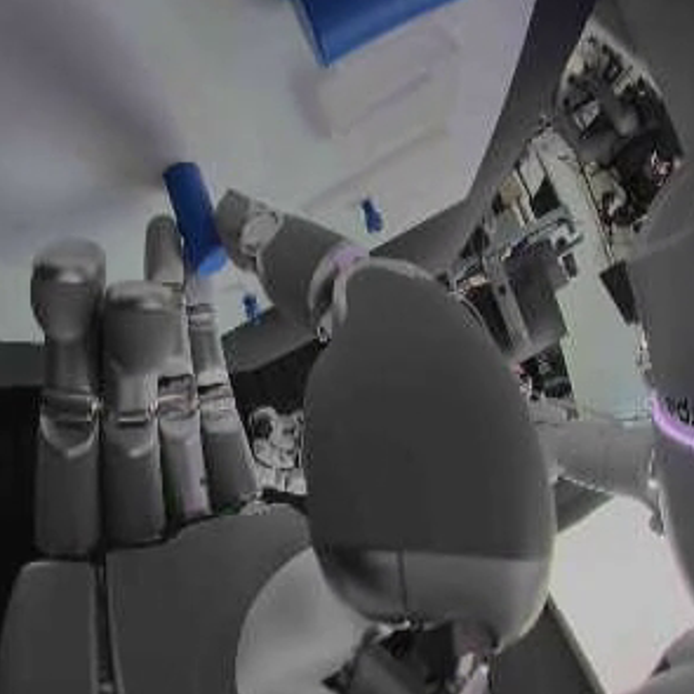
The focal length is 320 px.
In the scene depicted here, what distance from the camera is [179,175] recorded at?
0.110 metres

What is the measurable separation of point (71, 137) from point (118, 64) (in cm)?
3.1

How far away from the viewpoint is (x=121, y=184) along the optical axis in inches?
4.25

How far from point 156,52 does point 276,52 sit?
0.045 meters

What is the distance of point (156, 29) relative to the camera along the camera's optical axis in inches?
2.55

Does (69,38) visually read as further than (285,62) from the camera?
No

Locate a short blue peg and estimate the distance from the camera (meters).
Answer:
[191, 217], 0.107 meters

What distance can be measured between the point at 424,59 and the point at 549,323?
1.362m

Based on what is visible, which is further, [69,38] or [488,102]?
[488,102]

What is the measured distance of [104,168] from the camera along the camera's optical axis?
95mm

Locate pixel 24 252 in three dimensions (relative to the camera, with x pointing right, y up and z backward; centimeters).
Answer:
(-15.7, 3.7, -9.8)

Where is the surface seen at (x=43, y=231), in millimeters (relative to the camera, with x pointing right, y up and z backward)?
(-140, 43, -97)

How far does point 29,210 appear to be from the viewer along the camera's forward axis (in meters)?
0.082

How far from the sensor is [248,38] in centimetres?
8.6

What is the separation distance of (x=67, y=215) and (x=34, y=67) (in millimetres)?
69

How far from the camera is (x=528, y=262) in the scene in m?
1.321

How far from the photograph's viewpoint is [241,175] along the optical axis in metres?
0.149
